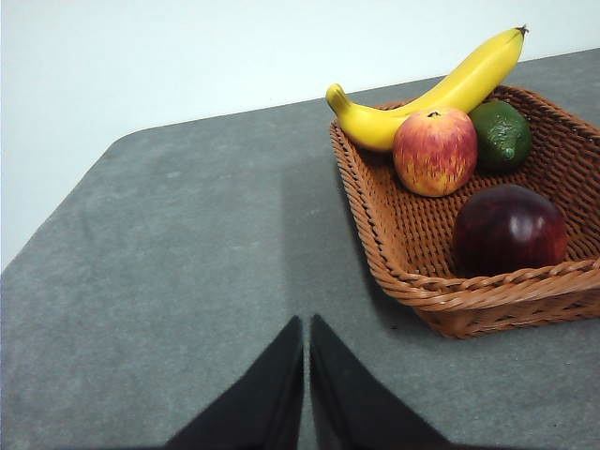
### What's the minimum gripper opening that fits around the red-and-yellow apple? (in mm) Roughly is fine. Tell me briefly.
Something like 68 mm.

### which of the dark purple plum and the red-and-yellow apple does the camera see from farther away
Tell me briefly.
Looks like the red-and-yellow apple.

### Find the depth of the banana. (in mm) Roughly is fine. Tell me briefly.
It's 406 mm away.

